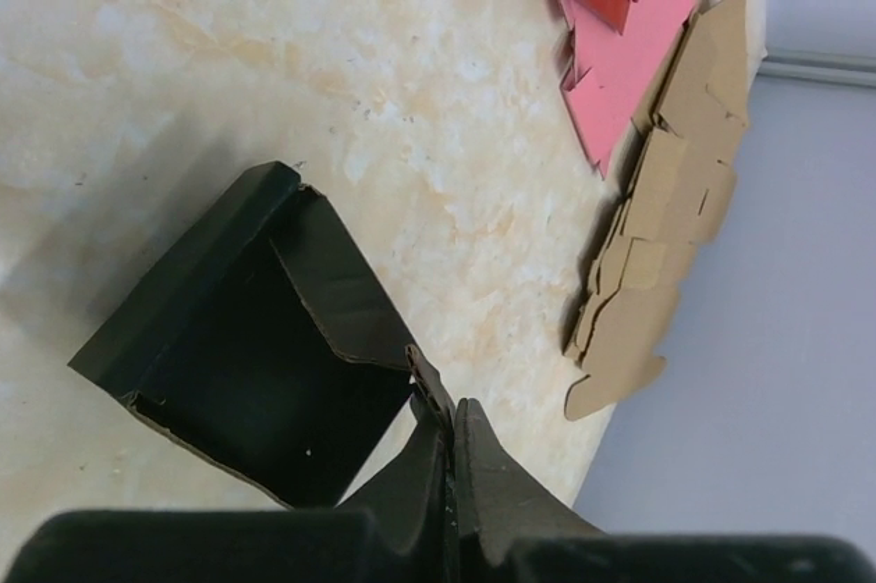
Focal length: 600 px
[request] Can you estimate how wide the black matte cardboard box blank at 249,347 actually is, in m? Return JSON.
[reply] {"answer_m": 0.097}
